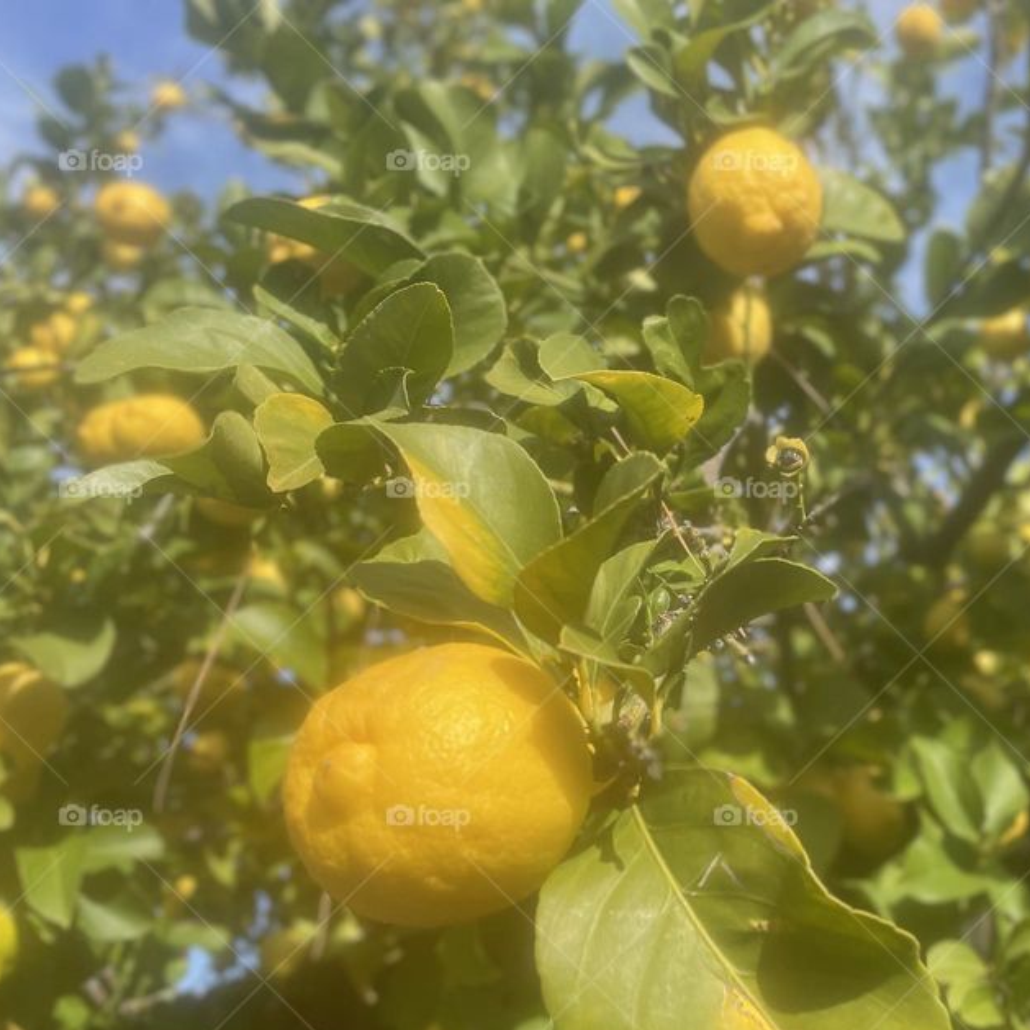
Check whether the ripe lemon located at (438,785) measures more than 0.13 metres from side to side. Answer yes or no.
no
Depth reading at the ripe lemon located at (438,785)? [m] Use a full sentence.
Seen from the camera, the ripe lemon located at (438,785) lies at a depth of 0.359 metres.
